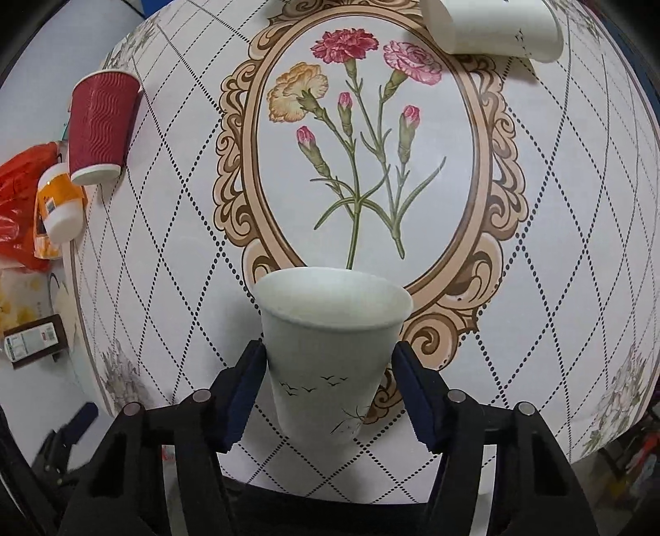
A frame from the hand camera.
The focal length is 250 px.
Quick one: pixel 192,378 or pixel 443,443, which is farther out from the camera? Pixel 192,378.
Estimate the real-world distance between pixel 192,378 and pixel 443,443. Roughly 0.222 metres.
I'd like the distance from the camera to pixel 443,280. Roughly 0.148 metres.
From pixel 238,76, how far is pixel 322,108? Roughly 0.088 metres.
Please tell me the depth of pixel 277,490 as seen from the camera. Roughly 0.211 metres.
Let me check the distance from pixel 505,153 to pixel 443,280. Roughly 0.100 metres.
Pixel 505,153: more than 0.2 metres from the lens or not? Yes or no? No.
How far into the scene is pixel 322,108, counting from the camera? Roughly 0.144 metres.
